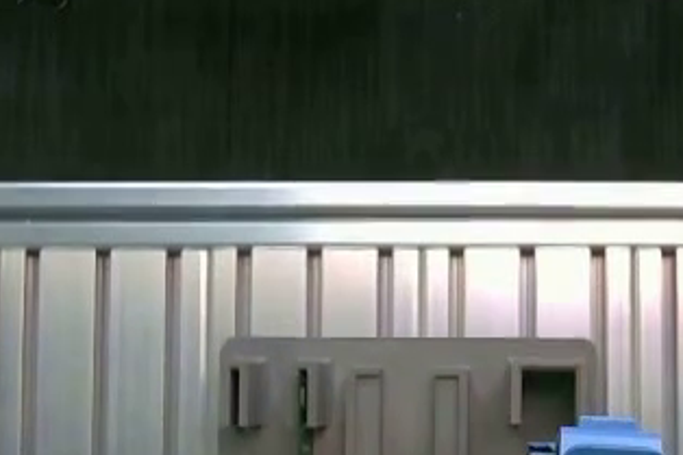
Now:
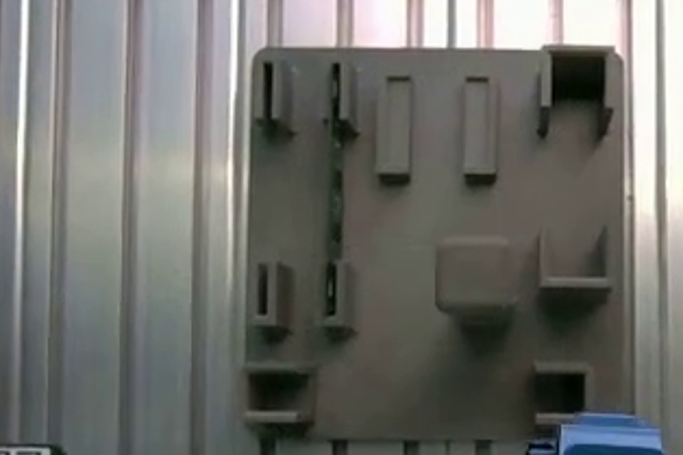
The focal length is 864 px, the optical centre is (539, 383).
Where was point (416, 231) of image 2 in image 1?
out of view
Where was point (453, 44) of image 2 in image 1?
[424, 333]
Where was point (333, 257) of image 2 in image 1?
out of view
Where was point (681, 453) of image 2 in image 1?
out of view
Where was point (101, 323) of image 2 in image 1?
out of view
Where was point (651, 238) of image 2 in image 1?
out of view
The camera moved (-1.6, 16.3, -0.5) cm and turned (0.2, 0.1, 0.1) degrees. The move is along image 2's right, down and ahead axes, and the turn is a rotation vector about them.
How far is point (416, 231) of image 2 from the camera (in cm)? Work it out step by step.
In image 1: out of view, so can't triangulate
Estimated depth ≈ 47.2 cm
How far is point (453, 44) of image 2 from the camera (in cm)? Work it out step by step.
In image 1: (424, 333)
Lens distortion: small
With the camera's turn undone = (424, 333) rotated by (-0.2, -0.1, -0.1) degrees = (422, 336)
Parallax in y = 336 - 44 = 292 px
Pixels from centre = 336 - 383 = -47 px
Depth = (focal length · move down - pixels from centre · move ahead) / parallax = (864 · 16.3 - (-47) · (-0.5)) / 292 = (14083.2 - 23.5) / 292 = 14059.7 / 292 = 48.1 cm
